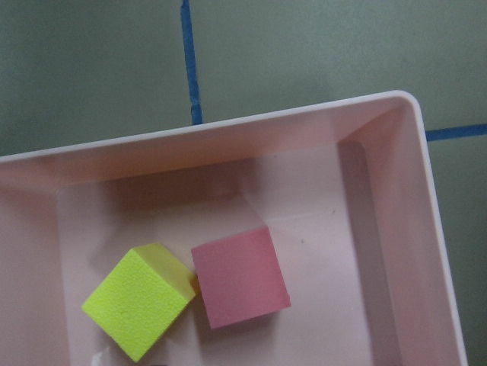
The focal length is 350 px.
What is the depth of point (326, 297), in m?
0.319
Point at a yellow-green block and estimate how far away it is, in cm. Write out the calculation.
Location: (148, 289)
Edge pixels: (108, 334), (176, 257)
Apparent size = √((176 - 108)² + (334 - 257)²) = 103 px
Physical size ≈ 8.2 cm
Depth = focal length × physical size / apparent size = 350 × 8.2 / 103 = 27.9 cm
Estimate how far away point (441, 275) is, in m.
0.222
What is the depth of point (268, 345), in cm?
31.9
